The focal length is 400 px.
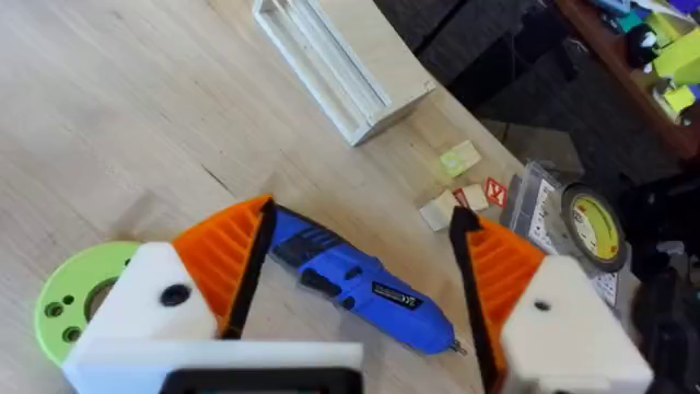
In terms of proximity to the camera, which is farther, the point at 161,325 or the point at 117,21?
the point at 117,21

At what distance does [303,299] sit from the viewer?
0.345m

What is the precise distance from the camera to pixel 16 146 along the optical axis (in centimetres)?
28.9

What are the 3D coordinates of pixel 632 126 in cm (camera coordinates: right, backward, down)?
(193.8, -278.8, -45.1)

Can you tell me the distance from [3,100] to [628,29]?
4.807 feet

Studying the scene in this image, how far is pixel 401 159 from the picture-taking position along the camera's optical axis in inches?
18.02

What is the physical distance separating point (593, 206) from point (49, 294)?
550 millimetres

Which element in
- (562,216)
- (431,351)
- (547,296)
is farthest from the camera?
(562,216)

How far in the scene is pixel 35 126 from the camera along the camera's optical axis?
299mm

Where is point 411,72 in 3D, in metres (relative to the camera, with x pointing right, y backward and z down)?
(0.062, -0.440, -0.130)

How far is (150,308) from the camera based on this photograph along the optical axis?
6.25 inches

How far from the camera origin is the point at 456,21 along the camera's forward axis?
2.278 meters

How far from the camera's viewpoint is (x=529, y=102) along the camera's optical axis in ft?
7.596

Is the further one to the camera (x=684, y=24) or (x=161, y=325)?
(x=684, y=24)

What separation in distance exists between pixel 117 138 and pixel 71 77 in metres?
0.063

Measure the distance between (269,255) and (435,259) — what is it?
0.590 ft

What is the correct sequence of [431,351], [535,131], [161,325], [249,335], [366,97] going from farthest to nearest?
[535,131] → [366,97] → [431,351] → [249,335] → [161,325]

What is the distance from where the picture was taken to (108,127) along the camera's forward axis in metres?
0.323

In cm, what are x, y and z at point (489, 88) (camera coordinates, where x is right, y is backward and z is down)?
(49.2, -146.3, -37.7)

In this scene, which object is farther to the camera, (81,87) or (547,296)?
(81,87)

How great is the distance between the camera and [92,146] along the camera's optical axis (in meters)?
0.312

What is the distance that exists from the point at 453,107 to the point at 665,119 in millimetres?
930

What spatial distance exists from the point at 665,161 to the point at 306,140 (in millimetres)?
3287
